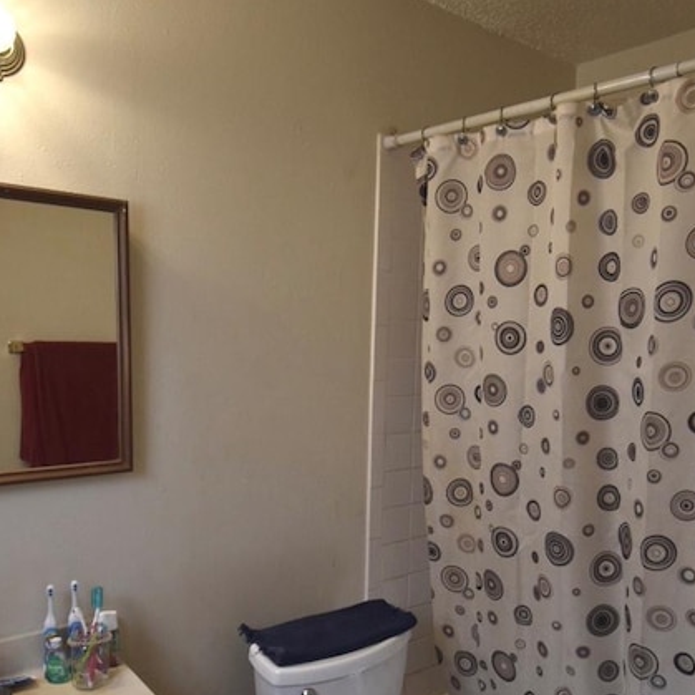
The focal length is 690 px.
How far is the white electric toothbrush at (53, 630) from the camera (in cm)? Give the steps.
Edge pixels: (51, 585), (57, 684)
Physical size across the view ≈ 20.2 cm
Size in the image = √((57 - 51)² + (684 - 585)²) = 99 px
Depth = focal length · physical size / size in the image = 690 · 20.2 / 99 = 140.8 cm
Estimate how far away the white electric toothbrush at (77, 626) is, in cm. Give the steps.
Edge pixels: (77, 583), (77, 683)
Physical size across the view ≈ 20.5 cm
Size in the image = 683 - 583 = 100 px
Depth = focal length · physical size / size in the image = 690 · 20.5 / 100 = 141.4 cm
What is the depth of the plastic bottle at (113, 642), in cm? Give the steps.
Edge pixels: (108, 609), (114, 667)
Physical size across the view ≈ 12.3 cm
Size in the image = √((114 - 108)² + (667 - 609)²) = 58 px
Depth = focal length · physical size / size in the image = 690 · 12.3 / 58 = 146.3 cm
